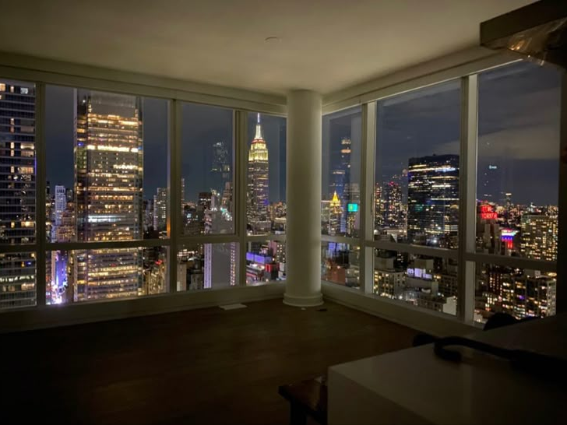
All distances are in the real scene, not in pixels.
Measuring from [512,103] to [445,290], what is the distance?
1968 millimetres

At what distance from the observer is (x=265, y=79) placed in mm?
4913

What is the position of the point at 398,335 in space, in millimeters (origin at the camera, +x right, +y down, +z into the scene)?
(1196, 1285, 4120)

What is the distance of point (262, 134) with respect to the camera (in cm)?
590

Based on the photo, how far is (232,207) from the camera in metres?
5.64

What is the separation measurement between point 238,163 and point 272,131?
0.80 metres

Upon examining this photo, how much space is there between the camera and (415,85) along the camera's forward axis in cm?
444

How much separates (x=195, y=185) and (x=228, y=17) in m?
2.61

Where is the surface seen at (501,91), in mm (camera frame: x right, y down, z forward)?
(2078, -1152, 3766)

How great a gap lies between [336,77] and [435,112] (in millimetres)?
1239

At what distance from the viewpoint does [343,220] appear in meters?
5.65

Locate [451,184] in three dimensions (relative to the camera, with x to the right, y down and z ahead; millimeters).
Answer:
(1775, -293, 4187)

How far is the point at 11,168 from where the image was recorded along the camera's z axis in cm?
434

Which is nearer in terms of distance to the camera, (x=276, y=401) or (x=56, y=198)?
(x=276, y=401)

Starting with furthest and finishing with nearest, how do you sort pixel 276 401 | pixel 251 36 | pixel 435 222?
pixel 435 222 > pixel 251 36 > pixel 276 401

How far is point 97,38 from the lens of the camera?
3.68 meters

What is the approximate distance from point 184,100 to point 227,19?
2.07 metres

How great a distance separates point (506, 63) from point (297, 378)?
10.8 feet

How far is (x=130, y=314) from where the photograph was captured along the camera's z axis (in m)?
4.83

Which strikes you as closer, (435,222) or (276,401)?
(276,401)

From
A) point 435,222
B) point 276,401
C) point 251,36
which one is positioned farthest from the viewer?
point 435,222

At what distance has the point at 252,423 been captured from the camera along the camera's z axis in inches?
96.5
